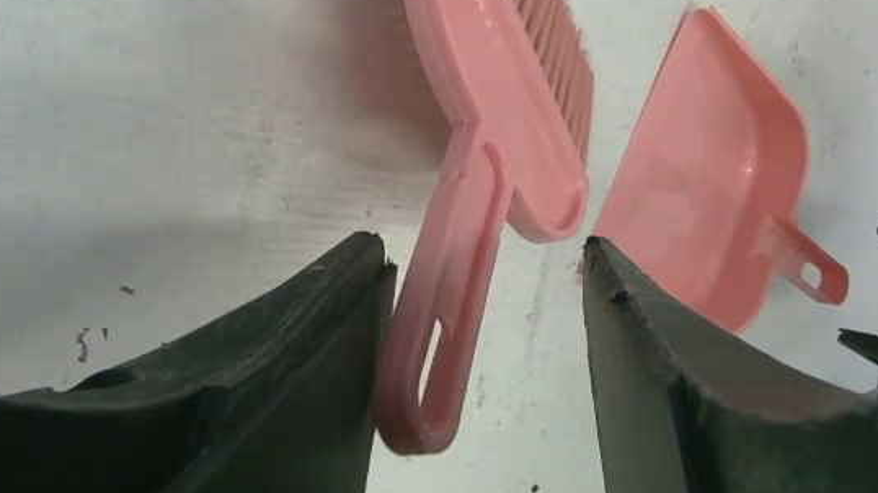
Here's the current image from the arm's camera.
<question>How far is the handle located at (441,301) from where the fingertips are?</question>
<answer>The gap is 2.2cm.</answer>
<question>How far would my fingertips travel in a straight line to get to the pink dustpan located at (700,203)?</question>
<answer>The fingertips are 25.9cm from the pink dustpan located at (700,203).</answer>
